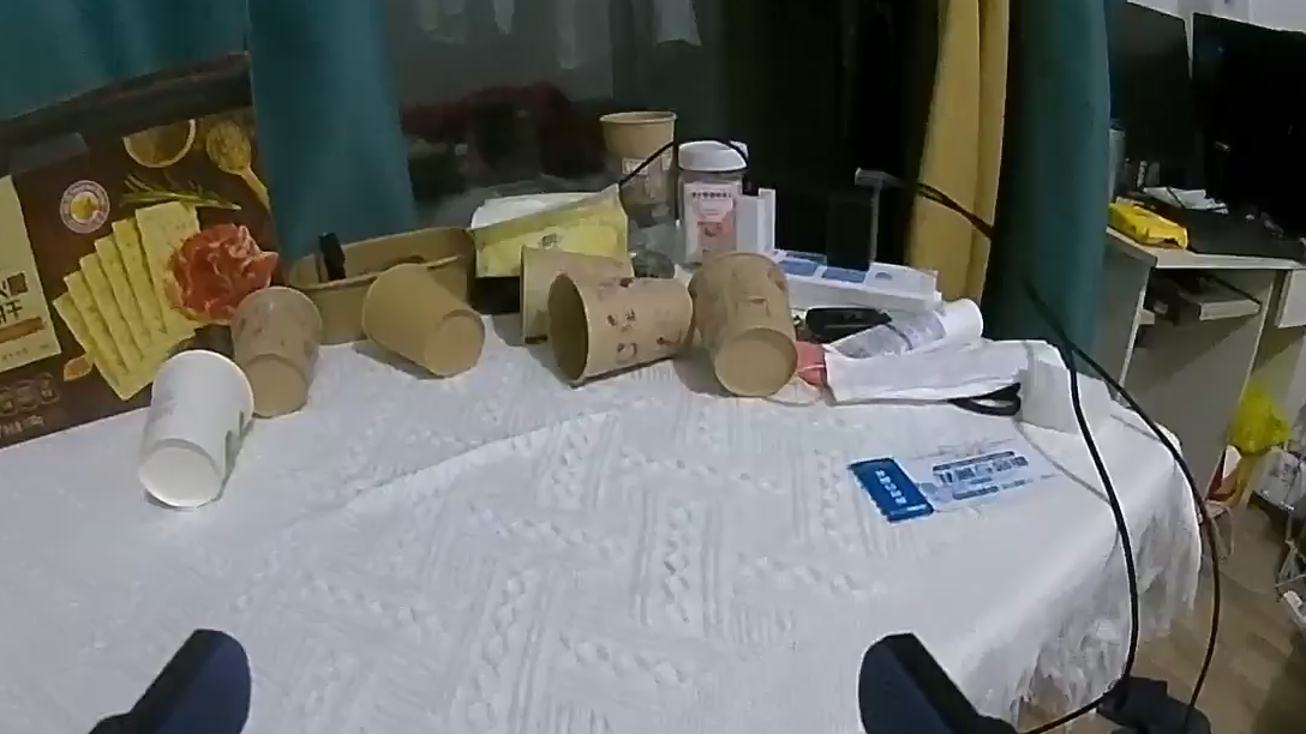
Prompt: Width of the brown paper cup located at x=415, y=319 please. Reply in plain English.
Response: Measured across, the brown paper cup located at x=415, y=319 comes to 2.4 inches.

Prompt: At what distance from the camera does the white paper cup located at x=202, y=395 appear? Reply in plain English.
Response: Judging by eye, the white paper cup located at x=202, y=395 is 16.7 inches from the camera.

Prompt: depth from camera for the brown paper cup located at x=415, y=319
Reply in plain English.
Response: Measured from the camera, the brown paper cup located at x=415, y=319 is 20.8 inches away.

